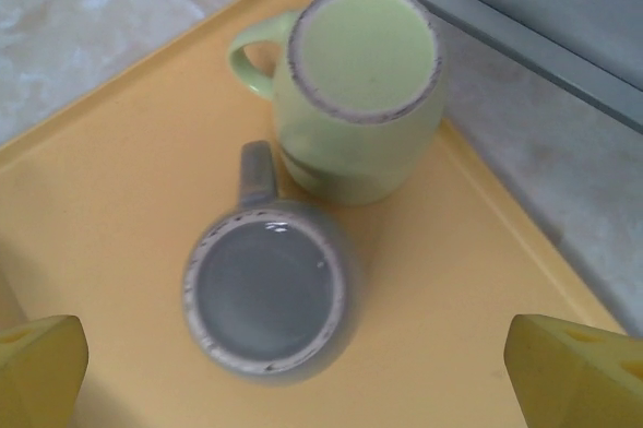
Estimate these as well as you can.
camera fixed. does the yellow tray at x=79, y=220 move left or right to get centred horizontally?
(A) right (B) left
A
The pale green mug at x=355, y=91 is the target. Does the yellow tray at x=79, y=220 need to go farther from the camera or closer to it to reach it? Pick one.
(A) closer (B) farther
A
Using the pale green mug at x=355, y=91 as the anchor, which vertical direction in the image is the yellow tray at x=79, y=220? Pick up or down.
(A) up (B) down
B
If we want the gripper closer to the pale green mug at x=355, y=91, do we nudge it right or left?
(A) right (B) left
A
